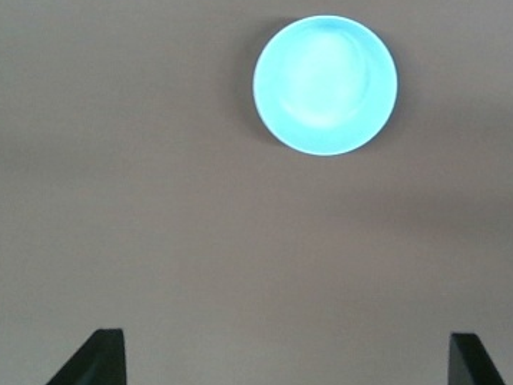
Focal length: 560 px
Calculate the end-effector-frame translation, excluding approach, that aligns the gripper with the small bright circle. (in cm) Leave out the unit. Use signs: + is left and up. [-1.1, 7.3]
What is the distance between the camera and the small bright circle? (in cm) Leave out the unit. 50.7
